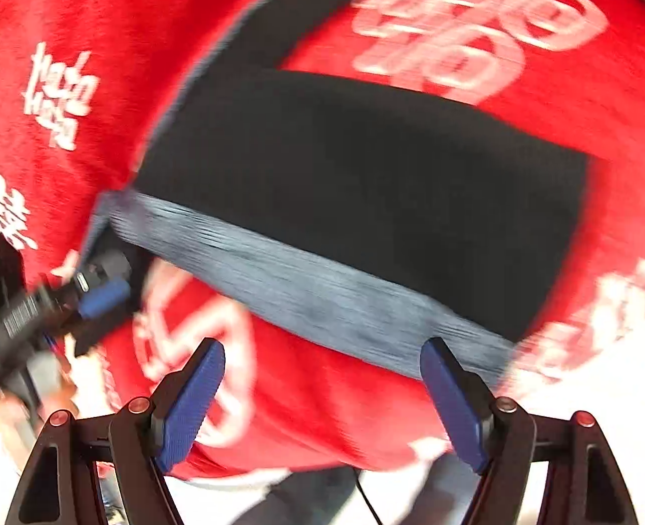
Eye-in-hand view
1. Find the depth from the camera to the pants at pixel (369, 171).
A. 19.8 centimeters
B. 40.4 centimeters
A.
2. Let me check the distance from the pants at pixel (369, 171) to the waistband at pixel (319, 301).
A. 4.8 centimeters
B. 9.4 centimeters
B.
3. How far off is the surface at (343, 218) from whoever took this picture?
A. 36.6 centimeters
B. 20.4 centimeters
B.
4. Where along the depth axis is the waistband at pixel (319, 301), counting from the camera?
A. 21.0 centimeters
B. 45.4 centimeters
A.
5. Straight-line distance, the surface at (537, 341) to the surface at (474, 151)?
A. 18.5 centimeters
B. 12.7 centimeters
B.
